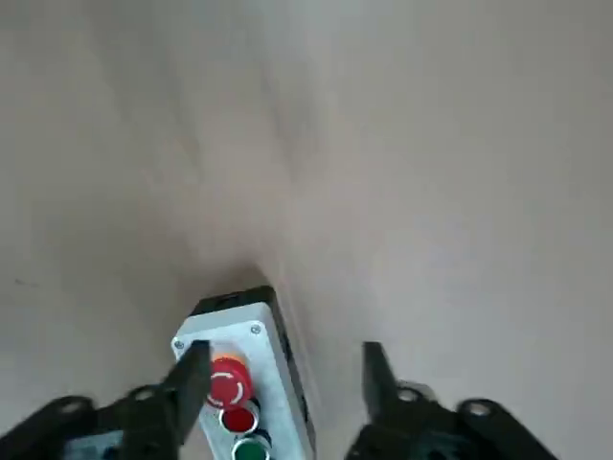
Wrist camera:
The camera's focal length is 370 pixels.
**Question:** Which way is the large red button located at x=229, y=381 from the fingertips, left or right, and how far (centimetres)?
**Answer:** 4.7 left

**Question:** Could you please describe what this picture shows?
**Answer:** A grey control box with two red buttons and a green one sits on a plain, light surface, with the two dark fingers of a gripper at the bottom of the view.

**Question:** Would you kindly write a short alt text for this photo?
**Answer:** A robot gripper reaches towards a control box with push buttons on a pale surface.

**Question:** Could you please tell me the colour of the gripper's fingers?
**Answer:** Black

